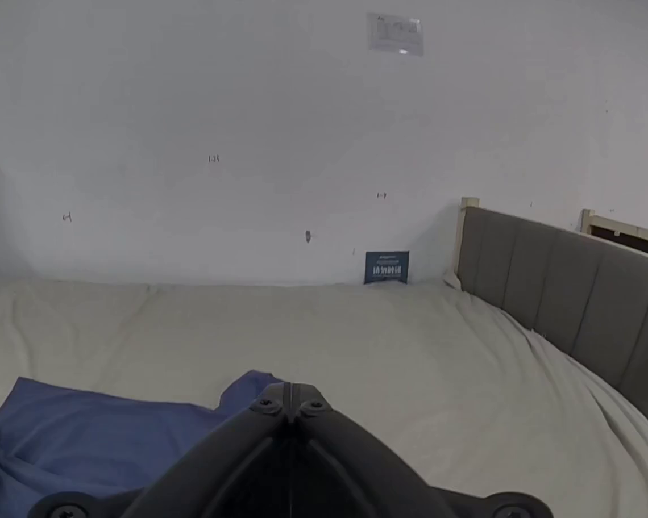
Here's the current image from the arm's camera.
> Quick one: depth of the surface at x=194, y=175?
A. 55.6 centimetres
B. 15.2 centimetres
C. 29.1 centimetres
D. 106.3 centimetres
D
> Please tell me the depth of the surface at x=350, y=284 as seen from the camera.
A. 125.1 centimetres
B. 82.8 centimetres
A
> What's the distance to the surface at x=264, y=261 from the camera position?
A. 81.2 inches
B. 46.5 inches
B
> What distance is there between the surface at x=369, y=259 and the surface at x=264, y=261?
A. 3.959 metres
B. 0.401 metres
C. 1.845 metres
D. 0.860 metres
B
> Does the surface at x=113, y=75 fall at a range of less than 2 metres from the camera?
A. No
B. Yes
B
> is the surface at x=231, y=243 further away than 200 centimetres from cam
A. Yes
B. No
B
